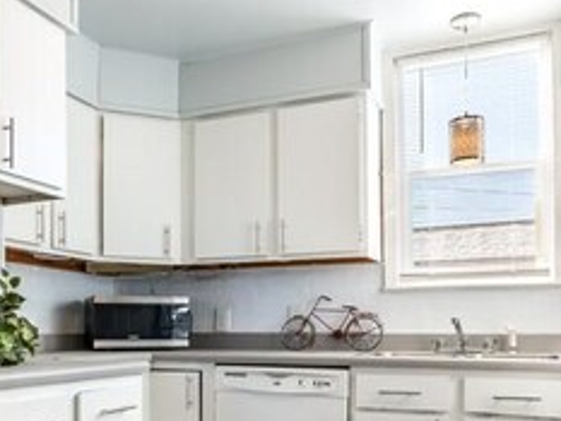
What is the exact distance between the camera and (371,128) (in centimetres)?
334

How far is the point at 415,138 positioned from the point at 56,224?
1.95 meters

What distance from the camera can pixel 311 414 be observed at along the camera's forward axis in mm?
2695

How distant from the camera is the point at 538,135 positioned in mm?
3296

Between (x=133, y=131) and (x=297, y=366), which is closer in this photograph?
(x=297, y=366)

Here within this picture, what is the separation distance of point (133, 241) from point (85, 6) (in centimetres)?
114

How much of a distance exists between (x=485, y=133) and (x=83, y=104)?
81.8 inches

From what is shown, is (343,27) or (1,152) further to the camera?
(343,27)

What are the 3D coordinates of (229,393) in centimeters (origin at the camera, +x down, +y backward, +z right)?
(89, -285, -25)

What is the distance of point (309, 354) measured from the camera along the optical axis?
9.14 ft

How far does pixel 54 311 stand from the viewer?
3.29 m

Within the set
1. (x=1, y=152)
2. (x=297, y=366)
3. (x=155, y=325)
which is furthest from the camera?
(x=155, y=325)

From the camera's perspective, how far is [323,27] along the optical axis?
10.9 ft

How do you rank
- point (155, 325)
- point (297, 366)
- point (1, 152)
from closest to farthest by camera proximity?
point (1, 152) < point (297, 366) < point (155, 325)

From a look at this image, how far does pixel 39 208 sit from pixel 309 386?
4.93 feet

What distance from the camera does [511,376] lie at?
96.2 inches

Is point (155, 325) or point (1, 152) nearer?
point (1, 152)

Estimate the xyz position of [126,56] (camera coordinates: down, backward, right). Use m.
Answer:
(-0.79, -3.51, -0.84)

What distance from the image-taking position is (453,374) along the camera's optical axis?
2525 millimetres

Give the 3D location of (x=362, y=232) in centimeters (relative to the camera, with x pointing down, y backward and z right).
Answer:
(13, -314, 40)

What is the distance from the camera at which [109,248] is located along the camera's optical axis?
3248mm

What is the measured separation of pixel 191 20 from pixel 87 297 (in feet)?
5.25

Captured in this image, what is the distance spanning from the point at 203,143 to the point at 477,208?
1513 mm
